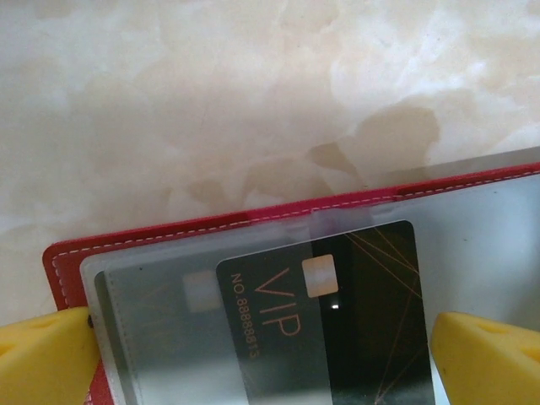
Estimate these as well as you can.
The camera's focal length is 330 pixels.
What is the distance between the camera and the red wallet seen at (x=170, y=237)?
Options: 9 cm | 16 cm
=> 9 cm
Guess how far the black credit card seen at (x=337, y=321) is from the lens.
Options: 6 cm | 9 cm
=> 9 cm
What's the camera's distance to the surface at (x=401, y=140)?
Options: 5 cm | 10 cm | 7 cm | 14 cm
=> 10 cm
What's the z-distance of the surface at (x=404, y=287) from the camera?
Options: 2 cm | 18 cm | 5 cm | 9 cm
=> 9 cm
For this image, determine the depth of the surface at (x=490, y=146).
Options: 6 cm | 10 cm
=> 10 cm
Please determine how far apart the surface at (x=355, y=319) and the red wallet seen at (x=170, y=237) are.
Options: 3 cm | 25 cm | 6 cm | 12 cm
=> 6 cm
